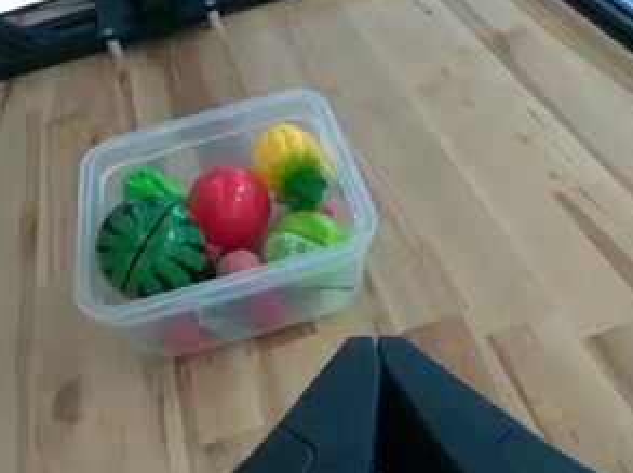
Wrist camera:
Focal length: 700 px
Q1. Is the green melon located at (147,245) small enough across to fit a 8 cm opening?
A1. yep

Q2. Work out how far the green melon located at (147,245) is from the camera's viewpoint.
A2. 38.4 cm

